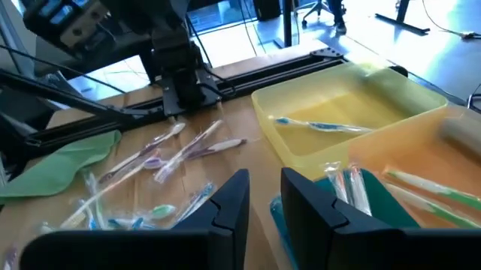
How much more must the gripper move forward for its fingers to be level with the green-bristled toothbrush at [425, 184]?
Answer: 179 mm more.
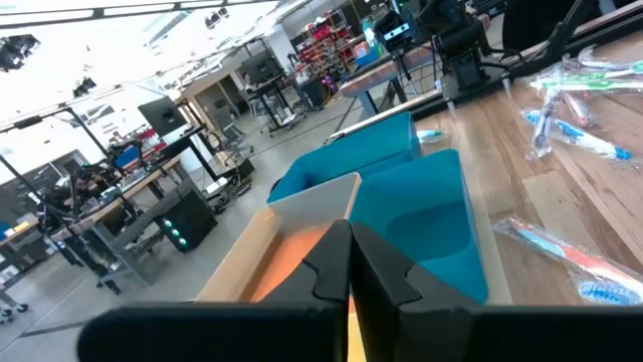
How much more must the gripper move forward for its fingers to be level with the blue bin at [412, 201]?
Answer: 293 mm more.
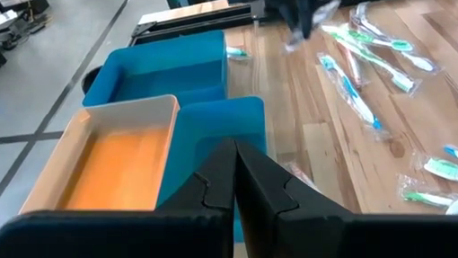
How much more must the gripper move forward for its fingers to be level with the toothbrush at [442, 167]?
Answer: 196 mm more.
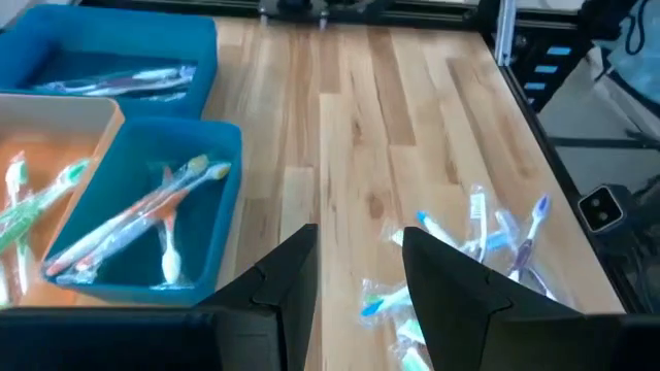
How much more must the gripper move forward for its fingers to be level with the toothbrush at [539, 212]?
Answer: 268 mm more.
